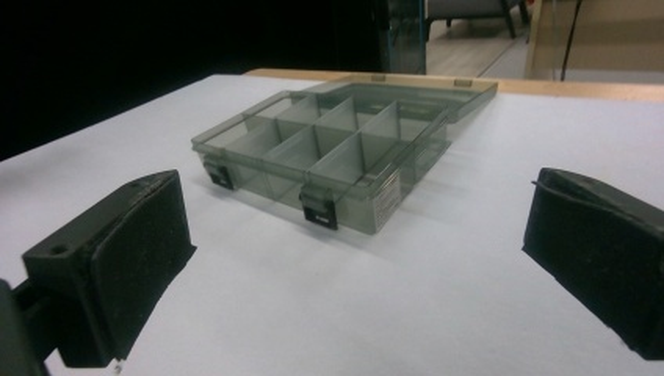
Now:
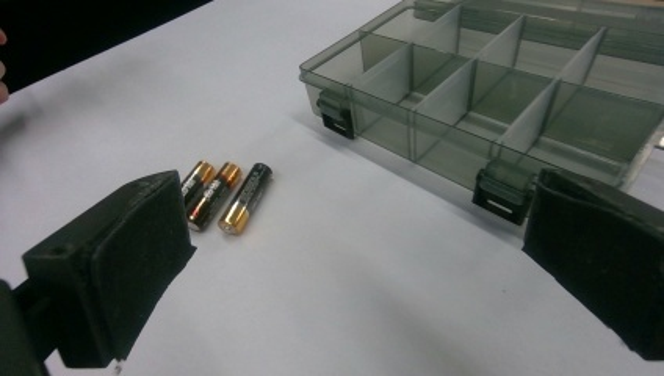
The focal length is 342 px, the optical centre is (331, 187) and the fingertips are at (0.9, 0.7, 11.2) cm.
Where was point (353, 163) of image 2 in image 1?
[230, 207]
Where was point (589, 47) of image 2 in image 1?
[387, 113]
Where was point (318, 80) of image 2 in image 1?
[205, 148]
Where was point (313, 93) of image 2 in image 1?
[202, 158]
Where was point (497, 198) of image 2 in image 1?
[315, 211]
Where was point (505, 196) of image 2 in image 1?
[317, 208]
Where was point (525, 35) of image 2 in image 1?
[357, 109]
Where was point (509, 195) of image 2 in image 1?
[318, 206]
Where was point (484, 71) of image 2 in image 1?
[320, 132]
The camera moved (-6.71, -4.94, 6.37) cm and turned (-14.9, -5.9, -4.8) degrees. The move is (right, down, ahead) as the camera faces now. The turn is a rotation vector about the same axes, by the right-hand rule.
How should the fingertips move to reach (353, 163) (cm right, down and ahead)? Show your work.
Same point in image 1: (230, 207)
Lens distortion: small
Corrected for the turn = (230, 207) rotated by (14.9, 5.9, 4.8) degrees = (268, 111)
Disparity in x = 268 − 353 = -85 px
Pixels from centre = 268 − 331 = -63 px
Depth = (focal length × move right − pixels from centre × move ahead) ÷ disparity = (342 × (-6.71) − (-63) × 6.37) ÷ (-85) = (-2294.82 − (-401.31)) ÷ (-85) = -1893.51 ÷ (-85) = 22.3 cm
Right of the camera = (x − centre x) × depth ÷ focal length = (353 − 331) × 22.3 ÷ 342 = 1.4 cm
Down from the camera = (y − centre y) × depth ÷ focal length = (163 − 187) × 22.3 ÷ 342 = -1.6 cm
Offset = (right, down, depth) − fingertips = (1.4, -1.6, 22.3) − (0.9, 0.7, 11.2) = (0.5, -2.3, 11.1) cm
Between the fingers? no
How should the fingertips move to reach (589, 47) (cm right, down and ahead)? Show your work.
Same point in image 1: (387, 113)
Lens distortion: small
Corrected for the turn = (387, 113) rotated by (14.9, 5.9, 4.8) degrees = (442, 16)
Disparity in x = 442 − 589 = -147 px
Pixels from centre = 442 − 331 = 111 px
Depth = (focal length × move right − pixels from centre × move ahead) ÷ disparity = (342 × (-6.71) − 111 × 6.37) ÷ (-147) = (-2294.82 − 707.07) ÷ (-147) = -3001.89 ÷ (-147) = 20.4 cm
Right of the camera ≈ 15.6 cm
Down from the camera ≈ -8.5 cm
Offset = (right, down, depth) − fingertips = (15.6, -8.5, 20.4) − (0.9, 0.7, 11.2) = (14.7, -9.2, 9.2) cm
Between the fingers? no
